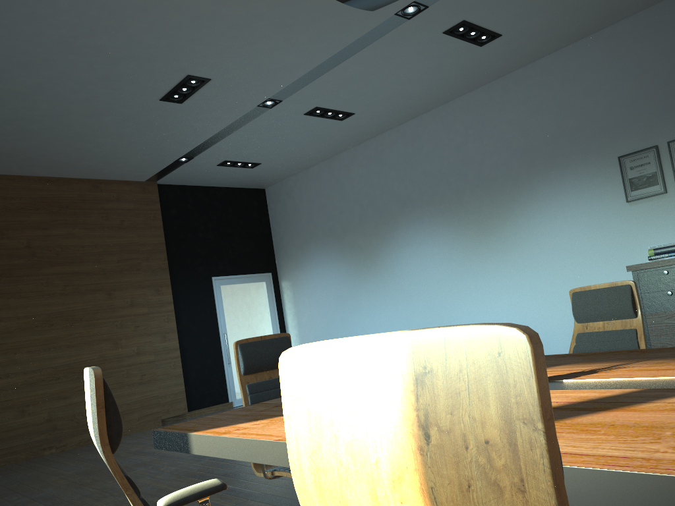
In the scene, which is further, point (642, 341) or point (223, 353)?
point (223, 353)

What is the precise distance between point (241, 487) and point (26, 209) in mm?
5447

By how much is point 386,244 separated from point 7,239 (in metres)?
5.10

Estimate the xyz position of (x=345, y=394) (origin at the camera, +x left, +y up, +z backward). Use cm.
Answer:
(-1, -14, -72)

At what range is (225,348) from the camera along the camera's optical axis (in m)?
9.60

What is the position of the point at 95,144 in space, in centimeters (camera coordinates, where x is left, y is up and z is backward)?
(295, 165, -713)

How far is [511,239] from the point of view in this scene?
7022 mm

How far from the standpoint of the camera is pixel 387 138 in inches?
330

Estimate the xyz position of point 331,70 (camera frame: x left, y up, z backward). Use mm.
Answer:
(58, 2175, -6071)

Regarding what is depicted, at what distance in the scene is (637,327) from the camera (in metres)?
3.10

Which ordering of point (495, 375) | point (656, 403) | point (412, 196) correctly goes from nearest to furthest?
point (495, 375), point (656, 403), point (412, 196)

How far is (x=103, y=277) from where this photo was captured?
8360 millimetres

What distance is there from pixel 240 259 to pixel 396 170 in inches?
130

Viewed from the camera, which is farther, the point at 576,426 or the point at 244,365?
the point at 244,365

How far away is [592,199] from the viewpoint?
6280 mm

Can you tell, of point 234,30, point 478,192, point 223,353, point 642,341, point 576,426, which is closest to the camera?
point 576,426

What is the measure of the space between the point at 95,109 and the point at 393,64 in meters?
3.15

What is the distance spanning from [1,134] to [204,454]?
18.7 ft

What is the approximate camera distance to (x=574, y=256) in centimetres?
647

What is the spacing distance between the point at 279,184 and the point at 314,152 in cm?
163

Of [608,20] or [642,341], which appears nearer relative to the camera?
[642,341]

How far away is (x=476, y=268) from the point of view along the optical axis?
7415mm

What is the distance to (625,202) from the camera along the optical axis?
6028 millimetres
